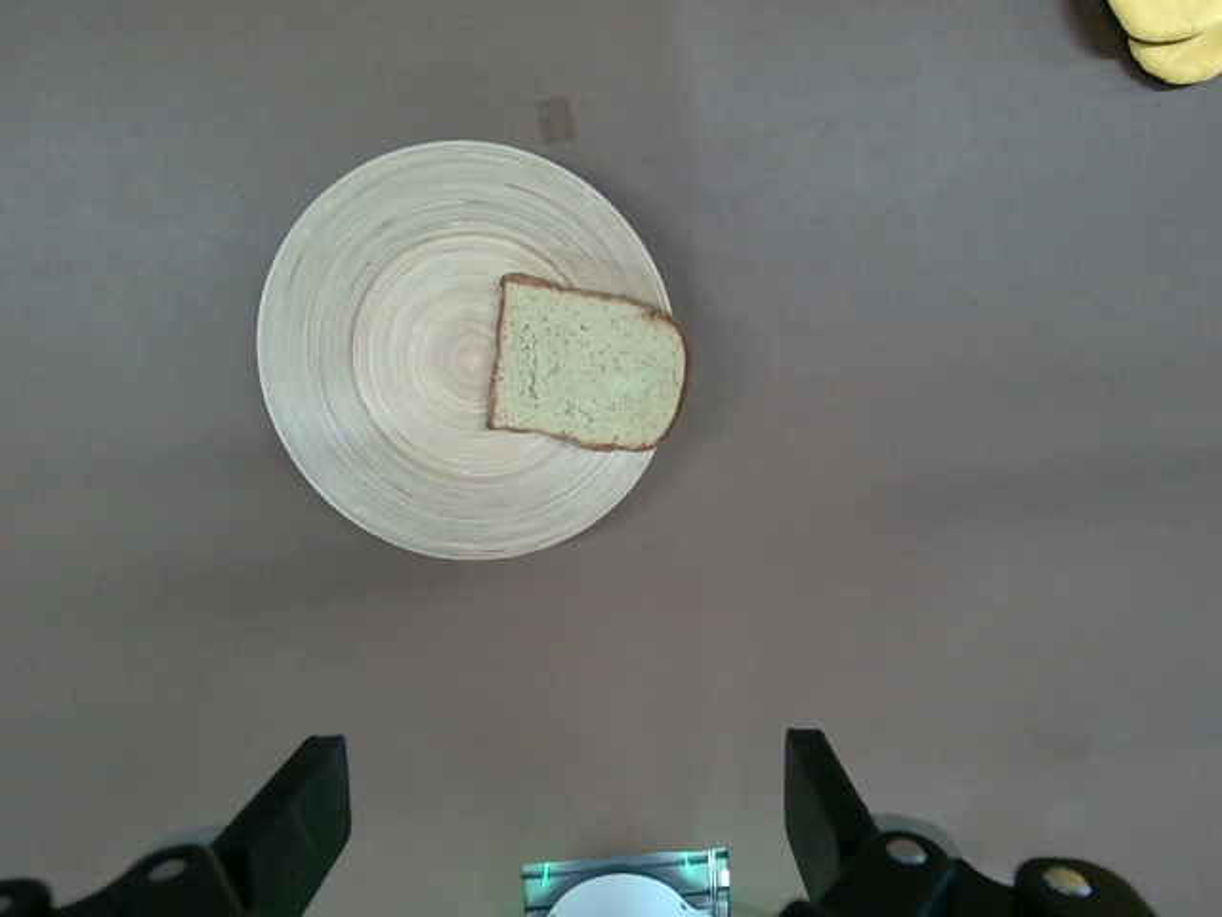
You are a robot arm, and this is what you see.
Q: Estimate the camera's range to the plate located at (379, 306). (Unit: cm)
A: around 54.7 cm
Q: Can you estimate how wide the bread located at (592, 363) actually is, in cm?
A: around 14.1 cm
